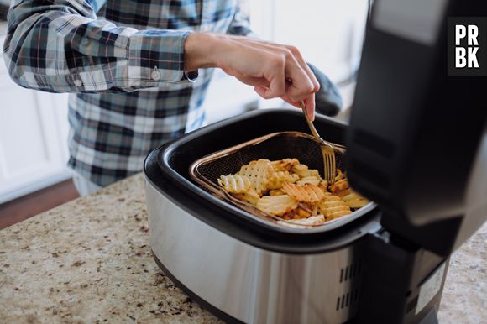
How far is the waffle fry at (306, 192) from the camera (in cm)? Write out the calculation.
Edge pixels: (283, 191), (325, 193)
Physical size ≈ 6.8 cm
Size in the image = √((325 - 283)² + (193 - 191)²) = 42 px
Focal length ≈ 490 px
Distance = focal length · physical size / size in the image = 490 · 6.8 / 42 = 79.3 cm
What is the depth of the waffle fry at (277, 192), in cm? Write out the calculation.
Edge pixels: (268, 193), (283, 191)
Physical size ≈ 2.6 cm
Size in the image = √((283 - 268)² + (193 - 191)²) = 15 px
Distance = focal length · physical size / size in the image = 490 · 2.6 / 15 = 84.9 cm
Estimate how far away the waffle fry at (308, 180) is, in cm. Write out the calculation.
Edge pixels: (297, 180), (320, 181)
Physical size ≈ 4.1 cm
Size in the image = √((320 - 297)² + (181 - 180)²) = 23 px
Distance = focal length · physical size / size in the image = 490 · 4.1 / 23 = 87.3 cm
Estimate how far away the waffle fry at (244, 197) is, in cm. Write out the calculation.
Edge pixels: (231, 193), (256, 203)
Physical size ≈ 4.4 cm
Size in the image = √((256 - 231)² + (203 - 193)²) = 27 px
Distance = focal length · physical size / size in the image = 490 · 4.4 / 27 = 79.9 cm
